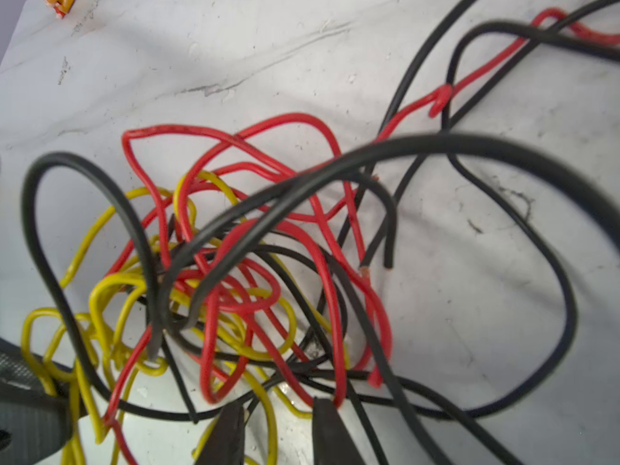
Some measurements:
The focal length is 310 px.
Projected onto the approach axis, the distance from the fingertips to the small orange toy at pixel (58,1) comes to 12.5 in.
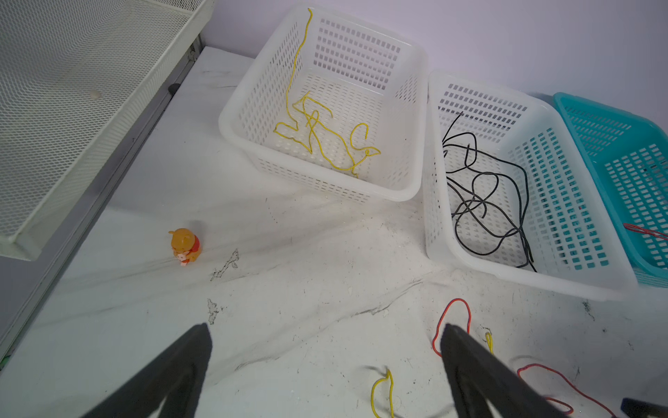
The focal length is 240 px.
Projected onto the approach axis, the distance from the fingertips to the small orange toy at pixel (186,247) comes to 6.8 in.
